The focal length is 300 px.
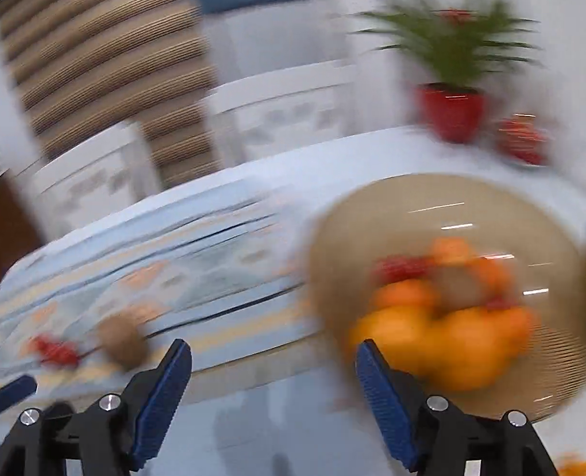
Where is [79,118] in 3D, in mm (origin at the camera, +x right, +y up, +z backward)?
(-1275, 780, -1374)

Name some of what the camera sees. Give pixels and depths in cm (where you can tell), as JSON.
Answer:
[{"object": "red-potted plant", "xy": [452, 109], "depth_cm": 48.3}, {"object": "amber glass bowl", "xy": [439, 201]}, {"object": "small red lidded dish", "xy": [521, 139]}, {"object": "kiwi", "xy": [122, 339], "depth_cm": 22.0}]

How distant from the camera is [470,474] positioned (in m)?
0.13

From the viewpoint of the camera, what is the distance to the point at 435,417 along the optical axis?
6.5 centimetres

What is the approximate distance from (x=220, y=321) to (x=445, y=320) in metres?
0.20

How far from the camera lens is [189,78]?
4.851ft

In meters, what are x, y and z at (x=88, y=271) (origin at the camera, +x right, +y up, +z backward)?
(-0.312, -0.045, -0.378)

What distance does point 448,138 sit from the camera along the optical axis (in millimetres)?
543

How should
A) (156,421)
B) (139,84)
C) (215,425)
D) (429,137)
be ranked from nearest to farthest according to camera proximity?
(156,421)
(215,425)
(429,137)
(139,84)

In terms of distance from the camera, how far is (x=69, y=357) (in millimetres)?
238

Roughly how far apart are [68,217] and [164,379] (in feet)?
2.73

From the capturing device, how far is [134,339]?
0.745 feet

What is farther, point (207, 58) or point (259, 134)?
point (207, 58)

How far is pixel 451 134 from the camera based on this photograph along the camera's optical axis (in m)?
0.53

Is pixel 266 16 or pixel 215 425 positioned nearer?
pixel 215 425

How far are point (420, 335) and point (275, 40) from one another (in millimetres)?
1116

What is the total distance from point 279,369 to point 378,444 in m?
0.10

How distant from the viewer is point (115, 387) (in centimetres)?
22.3
